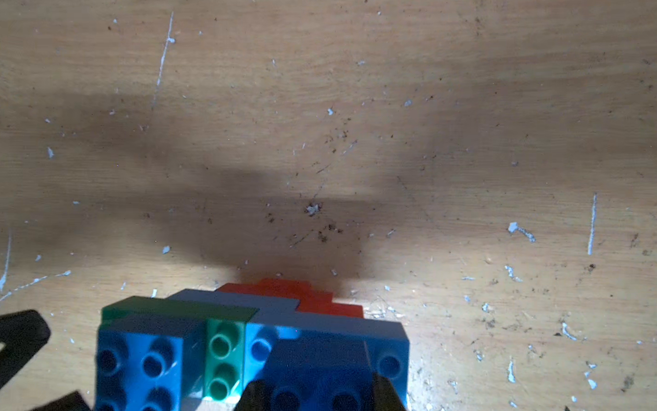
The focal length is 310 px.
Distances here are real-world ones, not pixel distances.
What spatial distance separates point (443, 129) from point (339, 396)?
0.155 m

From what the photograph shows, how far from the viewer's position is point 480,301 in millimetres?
185

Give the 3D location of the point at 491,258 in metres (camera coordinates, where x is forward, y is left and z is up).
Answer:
(0.185, -0.093, -0.029)

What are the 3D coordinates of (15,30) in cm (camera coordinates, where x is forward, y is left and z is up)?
(20.6, 22.1, 11.5)

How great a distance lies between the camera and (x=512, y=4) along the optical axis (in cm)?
18.9

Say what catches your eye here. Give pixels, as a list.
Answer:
- light blue brick (390, 357)

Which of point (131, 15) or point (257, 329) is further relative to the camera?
point (131, 15)

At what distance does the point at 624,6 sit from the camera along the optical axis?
0.609 ft

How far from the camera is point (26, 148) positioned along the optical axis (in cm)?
20.4

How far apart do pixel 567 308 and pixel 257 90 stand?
8.54 inches

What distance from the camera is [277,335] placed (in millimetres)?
111

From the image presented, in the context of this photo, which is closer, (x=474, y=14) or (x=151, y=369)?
(x=151, y=369)

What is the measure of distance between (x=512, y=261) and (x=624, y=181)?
0.232ft

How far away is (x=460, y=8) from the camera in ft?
0.623

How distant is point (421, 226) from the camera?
0.615 ft

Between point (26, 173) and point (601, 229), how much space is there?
0.367 metres

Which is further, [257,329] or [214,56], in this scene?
[214,56]

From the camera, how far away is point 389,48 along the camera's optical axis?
19.1 centimetres
